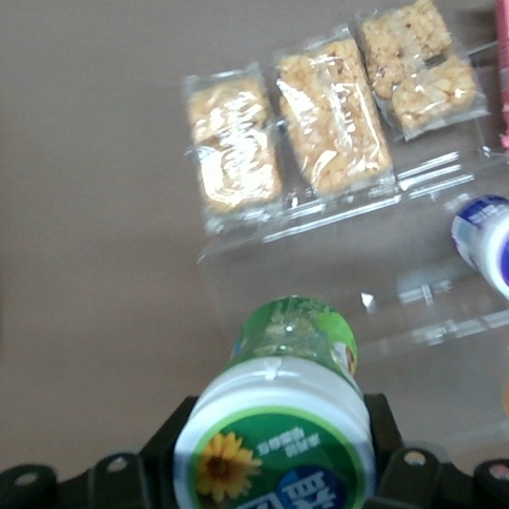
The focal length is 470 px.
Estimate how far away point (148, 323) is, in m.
0.441
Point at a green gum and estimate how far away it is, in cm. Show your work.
Position in the image: (272, 431)
Opposite edges: (189, 419), (369, 419)
Span in the image = 369 − 189 = 180 px
Physical span ≈ 4.6 cm
Distance from the camera = focal length × physical span / span in the image = 470 × 4.6 / 180 = 12.0 cm
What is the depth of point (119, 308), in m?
0.439
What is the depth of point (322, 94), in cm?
35.4
